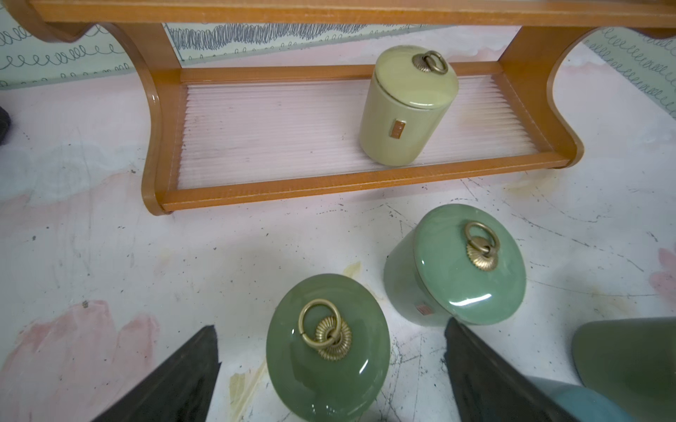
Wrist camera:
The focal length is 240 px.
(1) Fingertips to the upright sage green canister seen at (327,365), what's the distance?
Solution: roughly 4.6 centimeters
